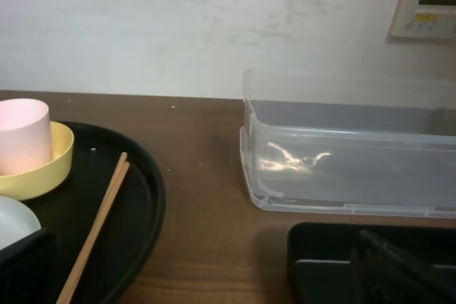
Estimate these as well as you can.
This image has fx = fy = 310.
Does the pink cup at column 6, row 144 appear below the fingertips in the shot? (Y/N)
N.
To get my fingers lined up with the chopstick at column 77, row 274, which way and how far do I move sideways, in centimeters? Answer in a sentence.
The horizontal offset in the image from the tool tip to the chopstick at column 77, row 274 is 10.4 cm to the left.
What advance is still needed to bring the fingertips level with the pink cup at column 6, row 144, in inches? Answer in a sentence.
In the gripper's forward direction, the gap from the tips to the pink cup at column 6, row 144 measures 8.2 in.
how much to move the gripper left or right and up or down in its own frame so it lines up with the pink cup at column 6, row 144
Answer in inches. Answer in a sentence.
Aligning the claw with the pink cup at column 6, row 144 in gripper coordinates takes 8.1 in to the left and 2.8 in down.
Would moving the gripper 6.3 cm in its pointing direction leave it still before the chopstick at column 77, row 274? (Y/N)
Y.
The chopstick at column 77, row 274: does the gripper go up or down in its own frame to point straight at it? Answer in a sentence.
In the end effector's frame, the vertical direction toward the chopstick at column 77, row 274 is down.
